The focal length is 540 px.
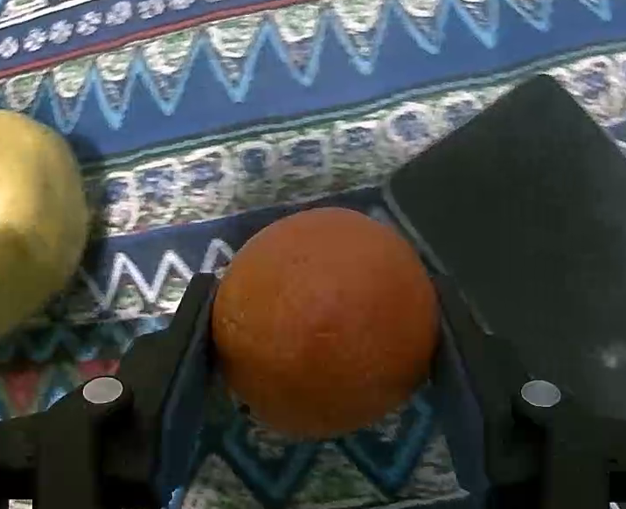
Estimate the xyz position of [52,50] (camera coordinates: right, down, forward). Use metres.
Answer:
(-0.112, -0.083, 0.199)

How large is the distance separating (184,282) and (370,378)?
0.330 feet

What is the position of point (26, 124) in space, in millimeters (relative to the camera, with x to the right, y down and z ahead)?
(-98, -40, 161)

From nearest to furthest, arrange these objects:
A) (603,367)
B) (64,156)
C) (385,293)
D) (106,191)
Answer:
(385,293), (603,367), (64,156), (106,191)

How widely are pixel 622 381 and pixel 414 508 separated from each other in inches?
2.84

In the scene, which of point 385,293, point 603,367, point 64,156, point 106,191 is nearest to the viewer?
point 385,293

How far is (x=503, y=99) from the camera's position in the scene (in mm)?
168

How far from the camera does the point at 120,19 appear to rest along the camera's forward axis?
19.6 cm

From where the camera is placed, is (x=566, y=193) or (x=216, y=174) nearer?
(x=566, y=193)

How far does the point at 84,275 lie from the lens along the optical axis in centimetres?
18.2

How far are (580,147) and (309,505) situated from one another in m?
0.141

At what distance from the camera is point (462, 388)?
0.086 m

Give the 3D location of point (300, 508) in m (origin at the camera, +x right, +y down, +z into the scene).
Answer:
(-0.004, 0.078, 0.153)

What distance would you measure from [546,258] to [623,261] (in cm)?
2.7

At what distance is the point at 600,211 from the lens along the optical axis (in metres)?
0.154

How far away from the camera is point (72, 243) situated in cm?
16.5

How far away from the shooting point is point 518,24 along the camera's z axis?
180 mm

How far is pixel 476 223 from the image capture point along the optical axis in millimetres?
160

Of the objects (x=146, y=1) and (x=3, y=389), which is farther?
(x=146, y=1)

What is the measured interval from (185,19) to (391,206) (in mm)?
111

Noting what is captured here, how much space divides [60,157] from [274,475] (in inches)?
4.82

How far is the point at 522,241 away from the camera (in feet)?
0.512

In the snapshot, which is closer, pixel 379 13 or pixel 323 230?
pixel 323 230
